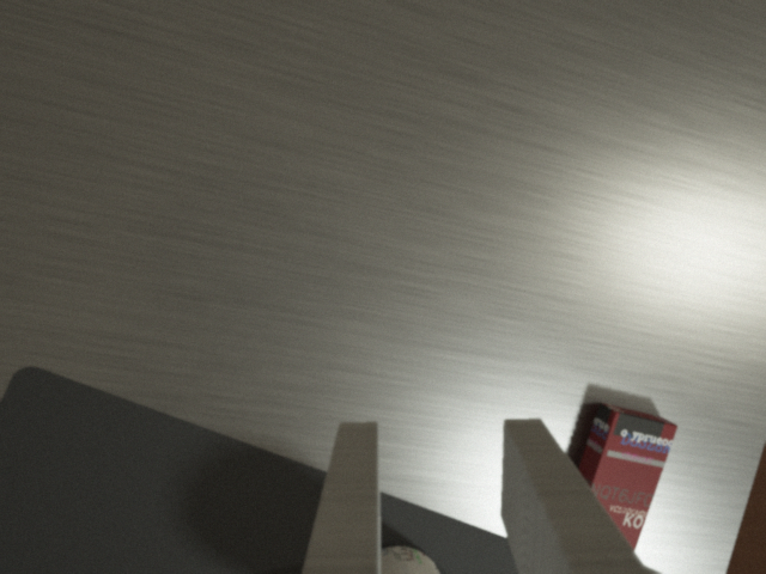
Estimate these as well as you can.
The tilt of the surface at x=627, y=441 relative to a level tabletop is 0 deg.
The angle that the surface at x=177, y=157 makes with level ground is 0 deg.
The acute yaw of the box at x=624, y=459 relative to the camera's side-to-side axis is 74 deg.
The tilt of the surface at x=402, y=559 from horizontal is 90 deg.
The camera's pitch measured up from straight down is 15 deg.
